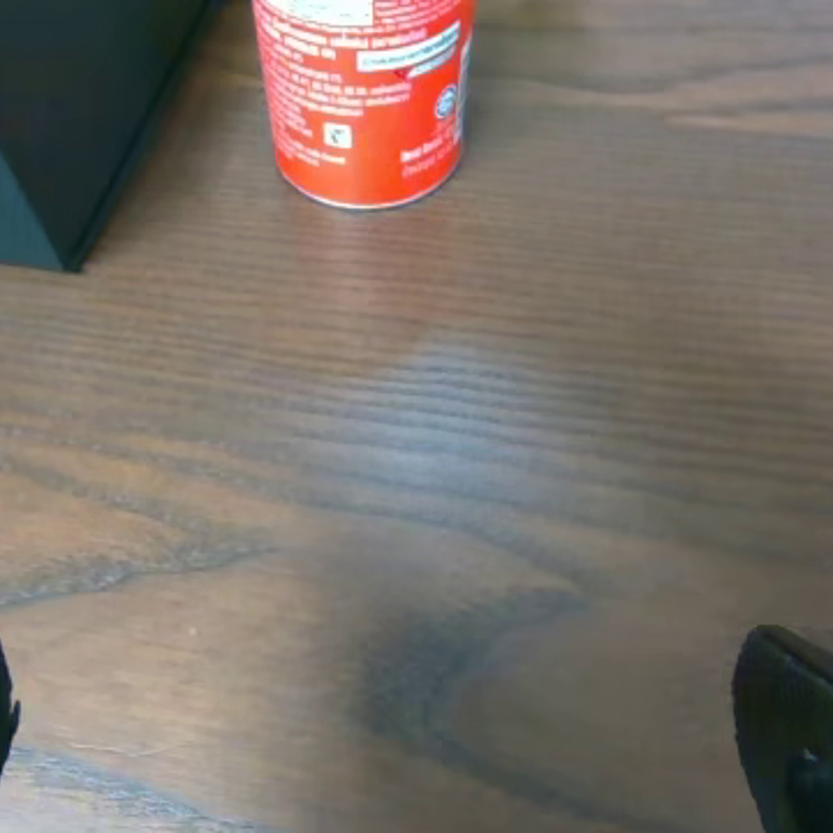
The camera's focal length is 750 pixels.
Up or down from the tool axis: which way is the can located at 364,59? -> Move the gripper up.
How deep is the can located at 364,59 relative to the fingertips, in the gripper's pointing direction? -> 6.0 inches or so.
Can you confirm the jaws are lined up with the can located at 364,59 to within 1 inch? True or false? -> False
